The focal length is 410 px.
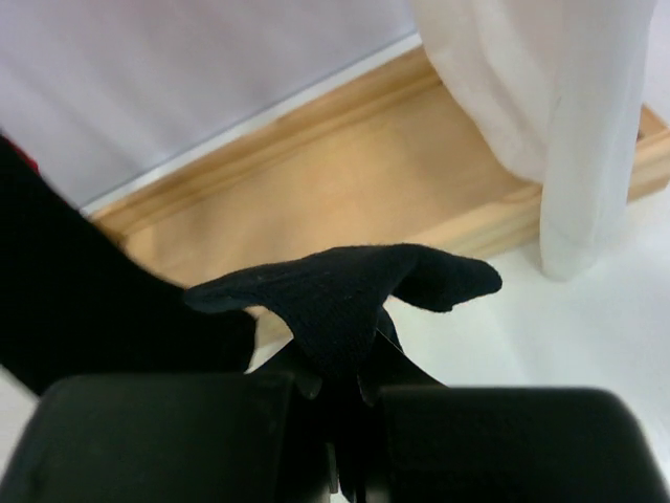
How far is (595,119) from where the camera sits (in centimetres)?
18.8

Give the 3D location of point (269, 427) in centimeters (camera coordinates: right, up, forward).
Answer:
(-0.6, -1.5, 3.4)

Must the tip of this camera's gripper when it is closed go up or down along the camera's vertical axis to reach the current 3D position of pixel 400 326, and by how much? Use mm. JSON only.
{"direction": "down", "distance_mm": 42}

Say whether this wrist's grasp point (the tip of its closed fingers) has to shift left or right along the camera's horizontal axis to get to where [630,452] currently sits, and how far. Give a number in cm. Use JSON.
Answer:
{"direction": "right", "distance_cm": 2.1}

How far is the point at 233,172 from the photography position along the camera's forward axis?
1.611ft

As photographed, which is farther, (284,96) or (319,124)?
(284,96)

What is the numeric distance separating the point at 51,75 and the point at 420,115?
45.6 cm

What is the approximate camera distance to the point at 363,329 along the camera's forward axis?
0.341ft

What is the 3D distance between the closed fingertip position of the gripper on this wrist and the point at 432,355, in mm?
190

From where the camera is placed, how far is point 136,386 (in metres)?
0.04

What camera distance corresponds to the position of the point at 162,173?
591 mm

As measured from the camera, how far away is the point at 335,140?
47.2 cm

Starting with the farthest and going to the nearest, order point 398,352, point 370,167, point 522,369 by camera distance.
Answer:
point 370,167 → point 522,369 → point 398,352

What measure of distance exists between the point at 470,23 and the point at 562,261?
194mm

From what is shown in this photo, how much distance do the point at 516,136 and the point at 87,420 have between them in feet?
1.22

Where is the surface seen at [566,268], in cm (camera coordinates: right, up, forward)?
(16.4, -1.2, 29.5)

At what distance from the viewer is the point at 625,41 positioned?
157 mm

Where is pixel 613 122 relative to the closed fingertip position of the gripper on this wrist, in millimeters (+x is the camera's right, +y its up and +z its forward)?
(125, 79, 37)

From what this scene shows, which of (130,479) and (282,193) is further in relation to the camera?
(282,193)

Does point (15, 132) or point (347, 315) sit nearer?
point (347, 315)

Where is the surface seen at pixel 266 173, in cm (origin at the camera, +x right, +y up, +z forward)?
(-8.9, 9.5, 49.2)

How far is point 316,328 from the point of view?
3.80 inches

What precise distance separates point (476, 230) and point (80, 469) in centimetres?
29.7

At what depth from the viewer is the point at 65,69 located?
50.1cm

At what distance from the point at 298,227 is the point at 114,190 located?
15.30 inches

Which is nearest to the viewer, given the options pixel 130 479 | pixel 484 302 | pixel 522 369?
pixel 130 479

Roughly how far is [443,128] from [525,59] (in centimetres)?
14.7
